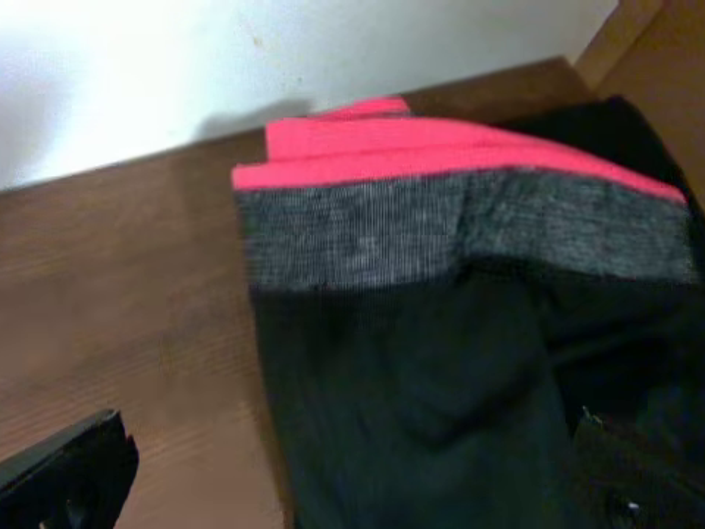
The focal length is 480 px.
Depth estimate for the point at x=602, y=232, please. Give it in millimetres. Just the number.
197

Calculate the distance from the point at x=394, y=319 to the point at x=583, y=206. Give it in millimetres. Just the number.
89

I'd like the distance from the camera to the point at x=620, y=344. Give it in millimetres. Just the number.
198

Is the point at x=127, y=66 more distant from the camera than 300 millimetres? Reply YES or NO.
NO

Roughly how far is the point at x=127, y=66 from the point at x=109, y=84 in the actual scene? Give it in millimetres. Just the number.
12

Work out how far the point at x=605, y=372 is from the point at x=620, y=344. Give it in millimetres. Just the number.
14

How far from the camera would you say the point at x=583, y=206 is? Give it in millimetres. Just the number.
191

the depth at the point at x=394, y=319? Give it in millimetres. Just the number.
183

